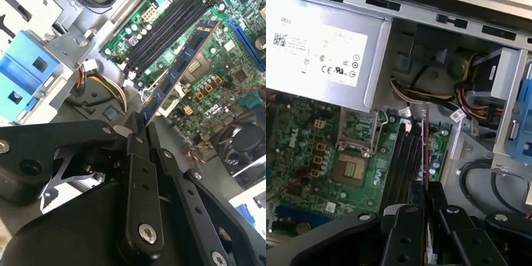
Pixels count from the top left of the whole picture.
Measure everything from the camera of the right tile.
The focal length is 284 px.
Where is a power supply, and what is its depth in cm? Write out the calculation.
Pixel: (299, 46)
Endpoints: (293, 92), (315, 1)
Span in the image = √((315 − 293)² + (92 − 1)²) = 94 px
Real span ≈ 7.6 cm
Depth = focal length × real span ÷ span in the image = 284 × 7.6 ÷ 94 = 23.0 cm
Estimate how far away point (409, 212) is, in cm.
11.7
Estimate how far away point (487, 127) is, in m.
0.36
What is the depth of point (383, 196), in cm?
37.7
